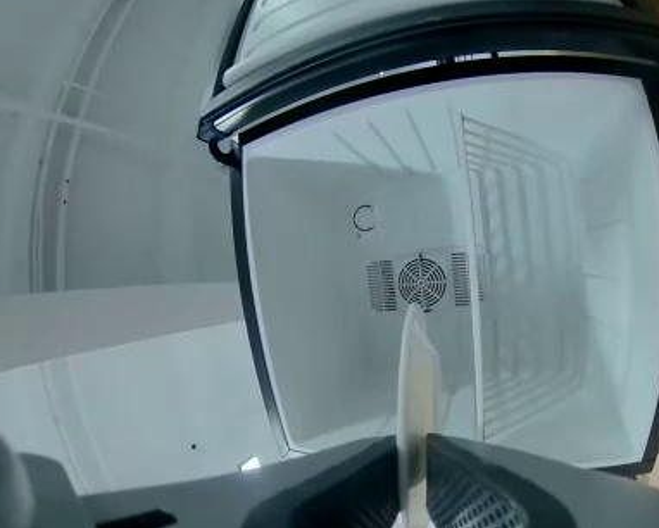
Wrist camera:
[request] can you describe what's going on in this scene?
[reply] a gripper is holding a thin, pale object in front of an open white compartment that looks like the inside of a small fridge. there's a wire rack inside it and a vented panel on the back wall. pale surfaces fill the area to the left.
[request] Please report the distance between the lens and the round fan grille at pixel (418, 283).
[reply] 15.7 in.
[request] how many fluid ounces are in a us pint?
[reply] there are 16 us fluid ounces in a us pint.
[request] how far is it the surface at (188, 195) to the surface at (602, 302)
[reply] 121.5 in.
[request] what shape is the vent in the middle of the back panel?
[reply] it's round, with a pattern of rings cut into it.
[request] Estimate the distance that separates the round fan grille at pixel (418, 283) and the surface at (514, 109).
[reply] 10.9 in.
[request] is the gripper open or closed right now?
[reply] closed on a pale object
[request] So how far away from us is the surface at (487, 223) in this picture?
[reply] 13.9 in.
